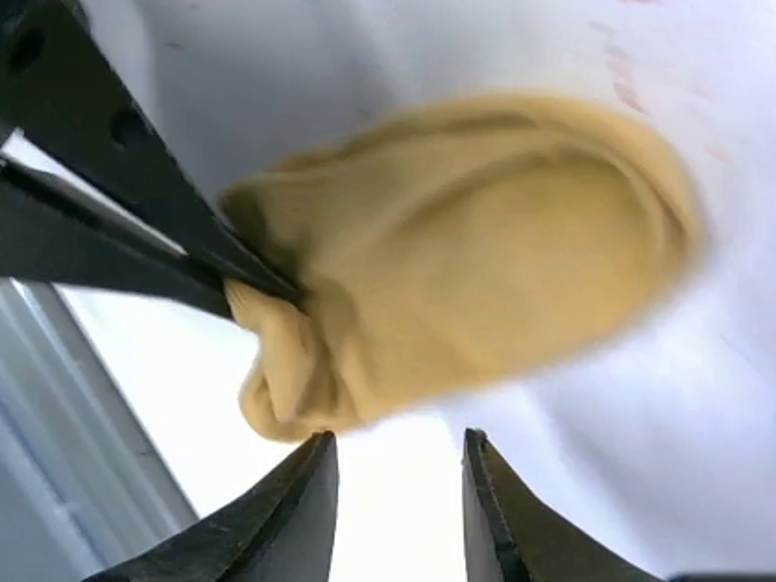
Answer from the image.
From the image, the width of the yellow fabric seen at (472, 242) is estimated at 0.068 m.
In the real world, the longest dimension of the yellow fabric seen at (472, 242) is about 0.111 m.
